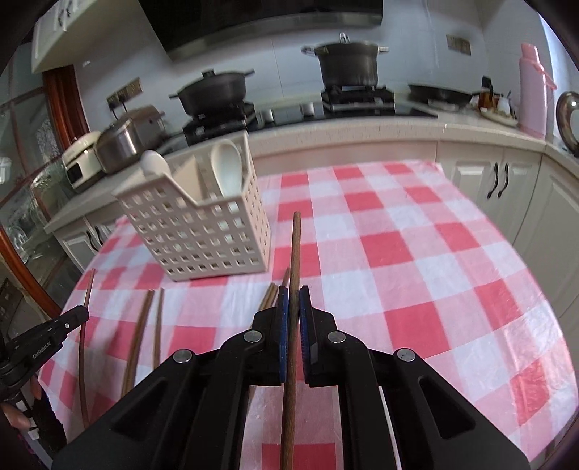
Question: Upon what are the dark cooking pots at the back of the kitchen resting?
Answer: On the stove

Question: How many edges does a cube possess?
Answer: Twelve edges

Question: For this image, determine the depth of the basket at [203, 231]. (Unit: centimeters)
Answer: approx. 22.1 cm

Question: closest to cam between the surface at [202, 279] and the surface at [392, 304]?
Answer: the surface at [392, 304]

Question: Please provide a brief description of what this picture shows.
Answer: The picture shows a kitchen in which a perforated container and several long, thin sticks rest on a checkered cloth, with black pots on a stove behind them and a black gripper in the foreground.

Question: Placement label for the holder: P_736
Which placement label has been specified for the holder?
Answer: The placement label specified for the holder is P_736.

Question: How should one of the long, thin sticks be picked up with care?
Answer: It should be grasped gently near its middle so that it remains balanced and does not snap.

